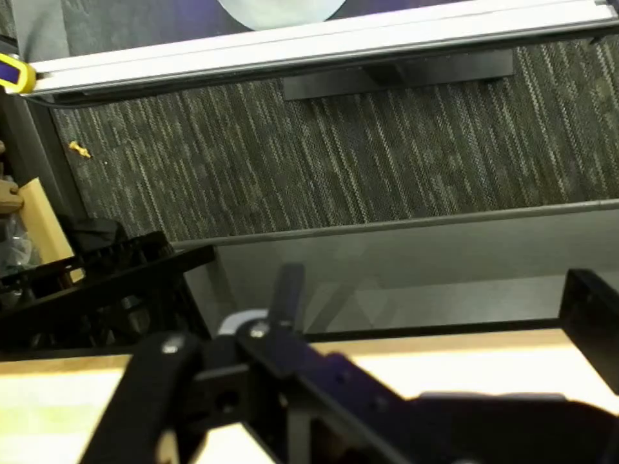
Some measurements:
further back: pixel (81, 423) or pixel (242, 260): Pixel (242, 260).
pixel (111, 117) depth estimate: 1.45 m.
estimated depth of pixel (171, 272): 1.21 m.
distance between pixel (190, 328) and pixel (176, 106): 0.64 m.
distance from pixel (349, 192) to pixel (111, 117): 0.75 m.
